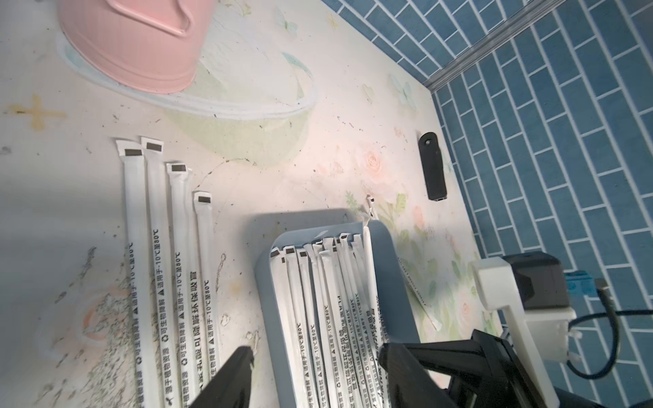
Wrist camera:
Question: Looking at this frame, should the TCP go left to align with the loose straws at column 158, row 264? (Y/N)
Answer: Y

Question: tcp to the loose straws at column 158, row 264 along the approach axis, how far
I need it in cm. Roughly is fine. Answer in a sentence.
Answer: The loose straws at column 158, row 264 lies ahead of the gripper tips, along the gripper axis, by 7cm.

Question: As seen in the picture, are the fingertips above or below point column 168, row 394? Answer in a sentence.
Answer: In the picture, the fingertips are above point column 168, row 394.

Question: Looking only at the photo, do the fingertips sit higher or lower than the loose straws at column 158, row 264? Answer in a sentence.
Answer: In the photo, the fingertips appear lower than the loose straws at column 158, row 264.

